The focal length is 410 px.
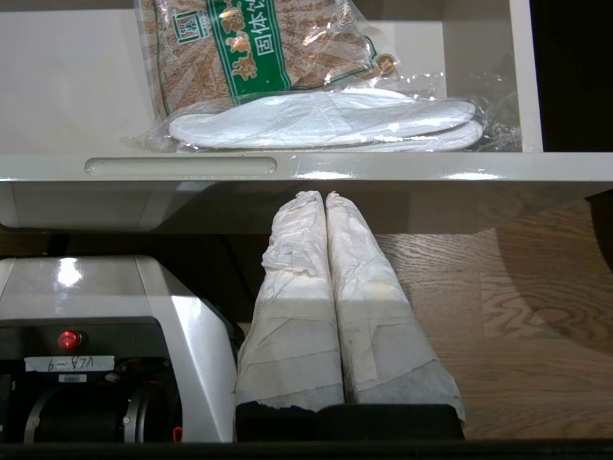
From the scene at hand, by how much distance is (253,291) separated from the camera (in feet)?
2.75

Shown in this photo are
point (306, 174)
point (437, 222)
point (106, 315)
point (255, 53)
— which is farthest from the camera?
point (106, 315)

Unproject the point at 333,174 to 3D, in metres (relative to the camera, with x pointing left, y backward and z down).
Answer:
(-0.017, -0.260, -0.035)

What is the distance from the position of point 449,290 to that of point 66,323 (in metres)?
0.69

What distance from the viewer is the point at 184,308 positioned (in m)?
0.59

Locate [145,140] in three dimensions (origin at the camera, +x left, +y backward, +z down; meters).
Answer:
(0.192, -0.483, -0.106)

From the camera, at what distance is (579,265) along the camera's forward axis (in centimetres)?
85.5

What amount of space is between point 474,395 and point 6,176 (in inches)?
32.64

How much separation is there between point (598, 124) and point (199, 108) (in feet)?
2.93

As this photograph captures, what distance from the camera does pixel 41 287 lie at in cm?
59.0

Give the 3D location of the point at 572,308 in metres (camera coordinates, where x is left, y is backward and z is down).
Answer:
(-0.534, -0.842, 0.158)

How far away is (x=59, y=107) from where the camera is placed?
1.591 ft

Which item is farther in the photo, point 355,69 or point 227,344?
point 227,344

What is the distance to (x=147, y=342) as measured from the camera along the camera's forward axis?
22.76 inches

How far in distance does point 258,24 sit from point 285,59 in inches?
1.79

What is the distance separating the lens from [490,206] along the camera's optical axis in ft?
1.05

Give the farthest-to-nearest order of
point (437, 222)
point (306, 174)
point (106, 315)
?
point (106, 315) > point (437, 222) > point (306, 174)

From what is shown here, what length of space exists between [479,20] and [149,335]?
556mm

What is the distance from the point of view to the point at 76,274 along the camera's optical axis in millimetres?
594

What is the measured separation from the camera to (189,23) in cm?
40.9

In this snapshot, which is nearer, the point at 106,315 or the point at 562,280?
the point at 106,315

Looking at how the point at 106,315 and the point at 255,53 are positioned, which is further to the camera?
the point at 106,315

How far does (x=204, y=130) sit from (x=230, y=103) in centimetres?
9.3
